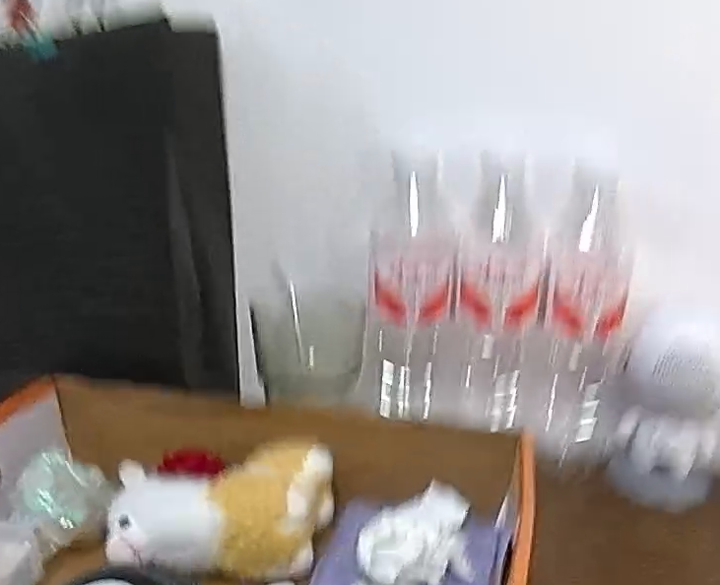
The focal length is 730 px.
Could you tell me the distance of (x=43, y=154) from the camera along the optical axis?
479 millimetres

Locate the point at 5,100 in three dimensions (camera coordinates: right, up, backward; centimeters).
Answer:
(-25.0, 15.2, -48.0)

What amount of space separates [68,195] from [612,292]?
374 millimetres

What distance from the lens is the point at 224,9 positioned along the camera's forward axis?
1.769ft

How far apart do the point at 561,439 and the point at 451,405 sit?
87 mm

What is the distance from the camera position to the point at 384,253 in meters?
0.511

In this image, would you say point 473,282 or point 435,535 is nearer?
point 435,535

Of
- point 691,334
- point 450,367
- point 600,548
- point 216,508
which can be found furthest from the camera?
point 450,367

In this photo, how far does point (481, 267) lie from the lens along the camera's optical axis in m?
0.497

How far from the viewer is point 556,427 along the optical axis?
518 millimetres

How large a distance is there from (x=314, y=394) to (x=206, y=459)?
0.131m

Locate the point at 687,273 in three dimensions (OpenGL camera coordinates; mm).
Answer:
(244, 25, -514)

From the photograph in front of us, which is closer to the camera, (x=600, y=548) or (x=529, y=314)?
(x=600, y=548)

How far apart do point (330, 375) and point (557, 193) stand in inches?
8.43

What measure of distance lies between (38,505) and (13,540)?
0.088 feet

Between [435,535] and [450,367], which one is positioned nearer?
[435,535]

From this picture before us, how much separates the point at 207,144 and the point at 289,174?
72 millimetres

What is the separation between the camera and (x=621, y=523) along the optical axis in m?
0.446

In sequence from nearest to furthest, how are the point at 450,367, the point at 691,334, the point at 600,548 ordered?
1. the point at 600,548
2. the point at 691,334
3. the point at 450,367

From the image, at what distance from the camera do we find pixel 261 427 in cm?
44.4

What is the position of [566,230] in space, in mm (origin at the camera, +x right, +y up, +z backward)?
(143, 47, -498)

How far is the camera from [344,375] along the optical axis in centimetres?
54.1

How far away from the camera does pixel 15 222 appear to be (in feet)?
1.612
